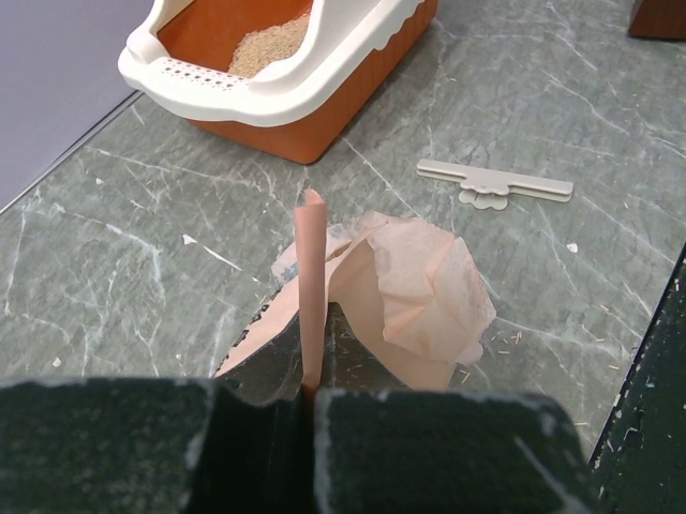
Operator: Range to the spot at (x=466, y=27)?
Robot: 56.0cm
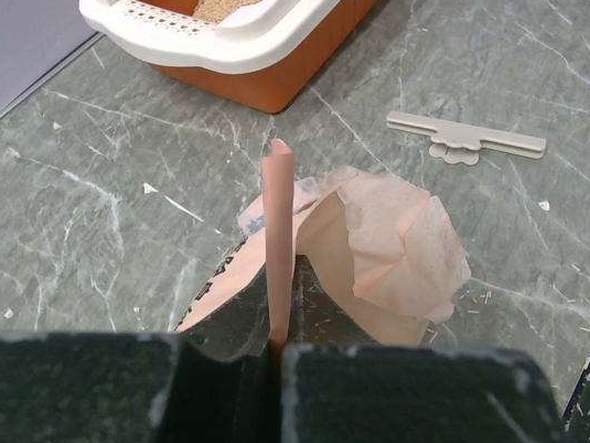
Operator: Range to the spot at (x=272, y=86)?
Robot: 43.7cm
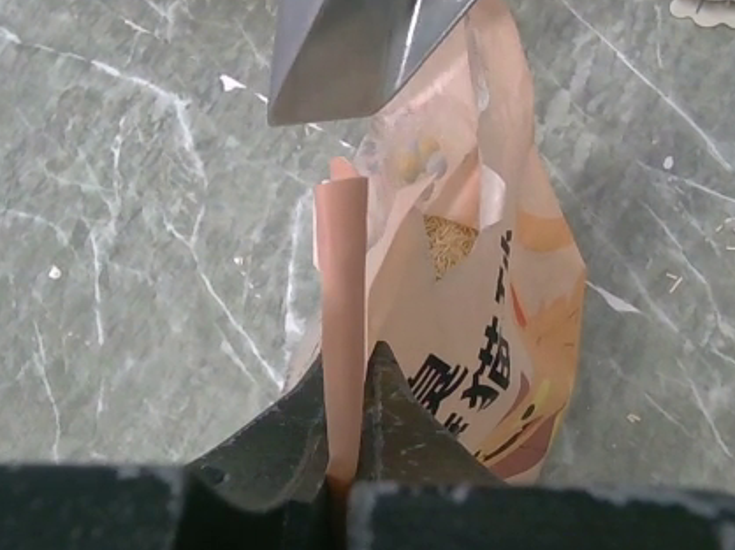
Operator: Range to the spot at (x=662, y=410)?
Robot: 34.2cm
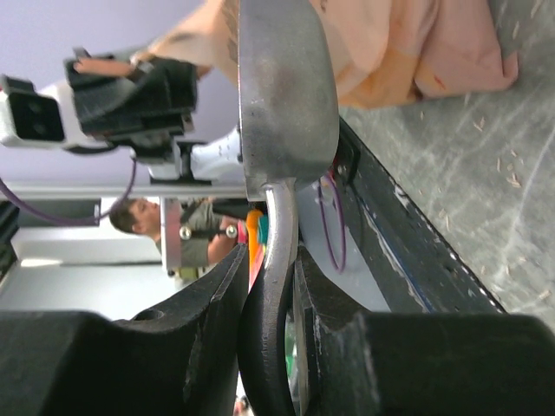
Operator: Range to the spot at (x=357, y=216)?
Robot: 46.0cm
